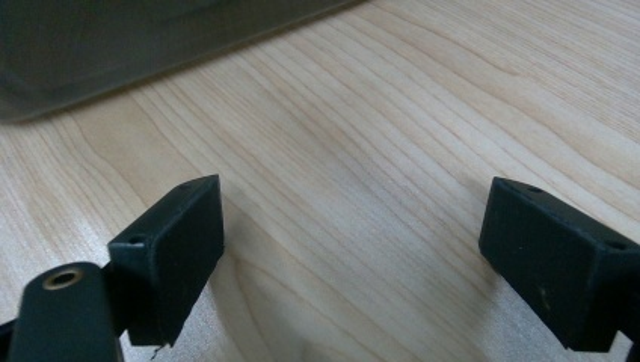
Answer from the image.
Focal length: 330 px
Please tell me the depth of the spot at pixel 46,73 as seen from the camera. Roughly 0.12 m from the viewpoint.
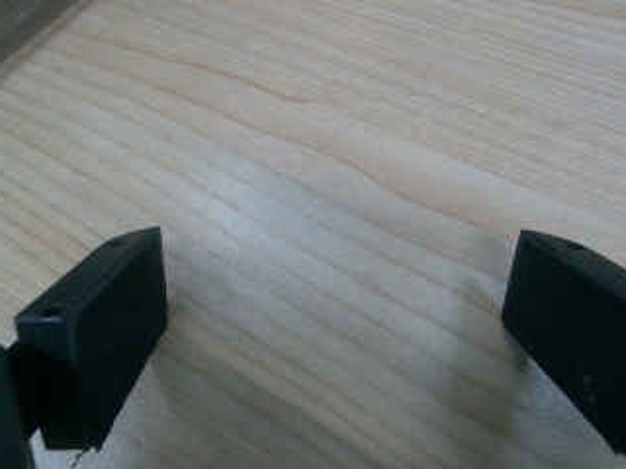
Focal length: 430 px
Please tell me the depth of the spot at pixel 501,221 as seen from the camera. Roughly 0.12 m from the viewpoint.
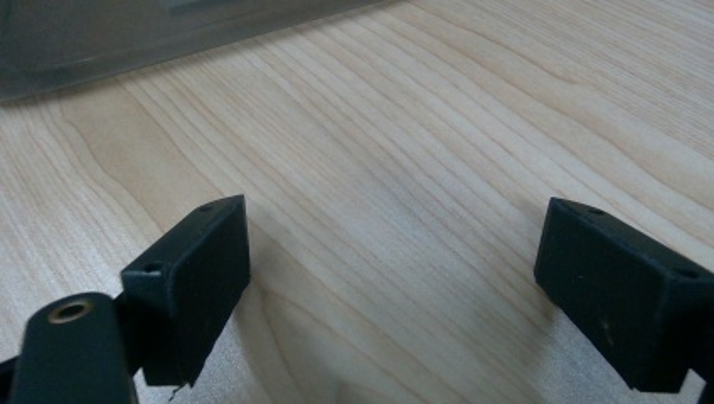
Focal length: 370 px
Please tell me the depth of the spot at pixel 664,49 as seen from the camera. Roughly 0.14 m from the viewpoint.
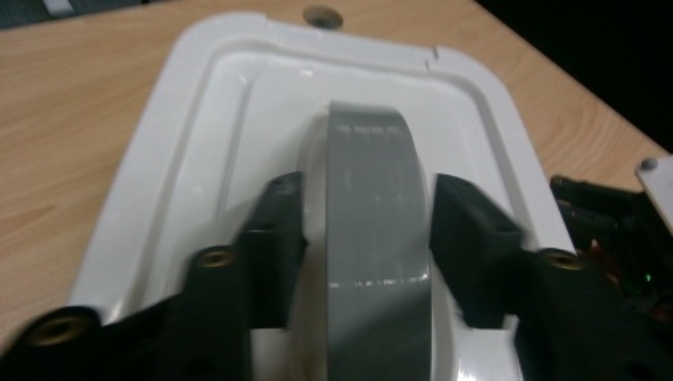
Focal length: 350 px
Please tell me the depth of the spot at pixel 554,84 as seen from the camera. Roughly 0.43 m from the viewpoint.
